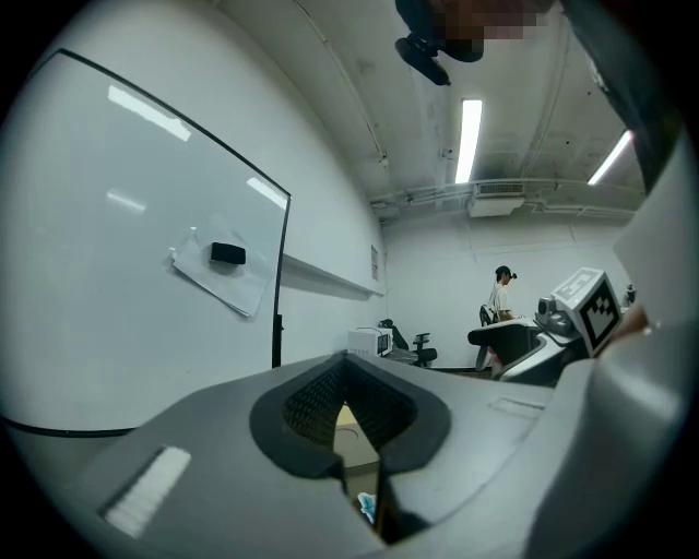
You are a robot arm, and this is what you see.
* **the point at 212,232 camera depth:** 41.5 centimeters
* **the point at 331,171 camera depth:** 164.8 centimeters
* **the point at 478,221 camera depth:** 294.5 centimeters
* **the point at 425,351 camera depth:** 260.6 centimeters
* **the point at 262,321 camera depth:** 57.3 centimeters
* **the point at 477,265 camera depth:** 282.3 centimeters
